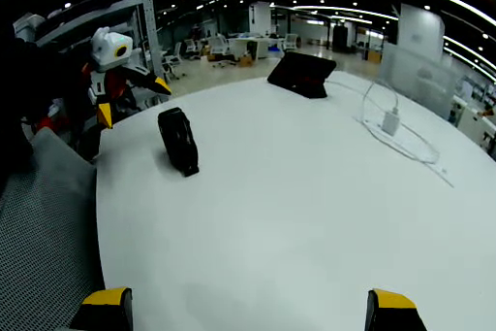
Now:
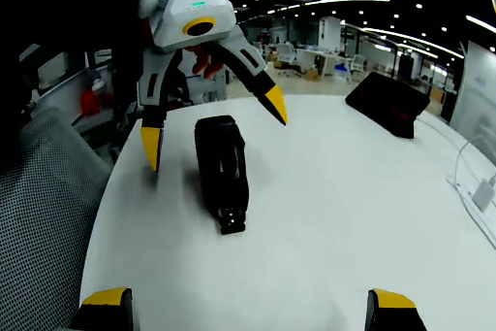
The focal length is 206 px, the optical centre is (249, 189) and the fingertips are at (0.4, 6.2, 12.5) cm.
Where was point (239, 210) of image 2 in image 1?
[196, 162]
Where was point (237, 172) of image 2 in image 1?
[188, 138]
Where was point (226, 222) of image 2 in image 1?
[189, 171]
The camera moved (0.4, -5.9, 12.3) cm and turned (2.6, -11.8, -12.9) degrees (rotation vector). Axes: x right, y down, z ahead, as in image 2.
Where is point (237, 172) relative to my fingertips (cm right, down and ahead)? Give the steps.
In image 1: (188, 138)
Lens distortion: too large to triangulate
Estimated depth ≈ 18.8 cm
Right of the camera = (x − centre x) × depth ÷ focal length = (237 − 249) × 18.8 ÷ 206 = -1.1 cm
Down from the camera = (y − centre y) × depth ÷ focal length = (172 − 189) × 18.8 ÷ 206 = -1.6 cm
Offset = (right, down, depth) − fingertips = (-1.1, -1.6, 18.8) − (0.4, 6.2, 12.5) = (-1.5, -7.8, 6.3) cm
Would closing now pinch that exact spot? no
